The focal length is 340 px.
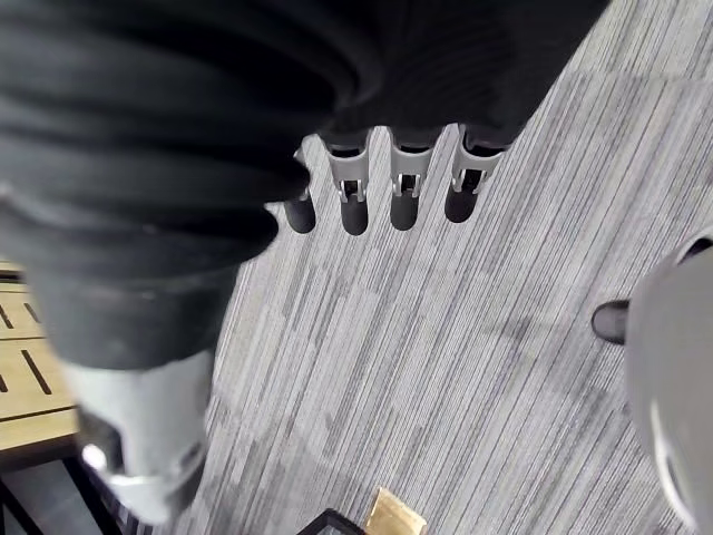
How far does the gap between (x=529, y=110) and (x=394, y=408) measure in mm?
682

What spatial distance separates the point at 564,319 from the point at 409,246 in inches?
11.91

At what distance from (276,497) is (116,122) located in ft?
3.241

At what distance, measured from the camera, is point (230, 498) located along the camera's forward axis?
3.047ft

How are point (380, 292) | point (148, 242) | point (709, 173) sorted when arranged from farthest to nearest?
point (380, 292) → point (709, 173) → point (148, 242)

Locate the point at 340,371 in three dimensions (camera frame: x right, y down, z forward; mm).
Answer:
(-16, 209, 771)

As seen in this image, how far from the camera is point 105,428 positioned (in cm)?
6.8

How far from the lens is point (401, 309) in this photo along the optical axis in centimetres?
70.3

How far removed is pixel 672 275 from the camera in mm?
153

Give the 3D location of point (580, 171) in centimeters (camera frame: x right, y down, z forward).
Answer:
(37.8, -17.7, 54.3)

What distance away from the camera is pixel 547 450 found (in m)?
0.552

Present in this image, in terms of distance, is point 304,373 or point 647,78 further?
point 304,373

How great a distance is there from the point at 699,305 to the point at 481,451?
0.569m

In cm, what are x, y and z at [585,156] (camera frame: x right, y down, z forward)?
(38.3, -20.0, 54.0)

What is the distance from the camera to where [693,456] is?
12.2 centimetres

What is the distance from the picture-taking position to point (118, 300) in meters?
0.056

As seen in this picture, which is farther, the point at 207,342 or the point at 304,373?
the point at 304,373

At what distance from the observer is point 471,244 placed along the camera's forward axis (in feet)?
2.072

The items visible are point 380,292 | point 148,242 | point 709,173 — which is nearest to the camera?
point 148,242

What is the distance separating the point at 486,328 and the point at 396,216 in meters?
0.506

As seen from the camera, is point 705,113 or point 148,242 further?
point 705,113

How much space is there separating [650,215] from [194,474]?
2.143 ft

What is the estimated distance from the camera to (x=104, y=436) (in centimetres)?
6.8
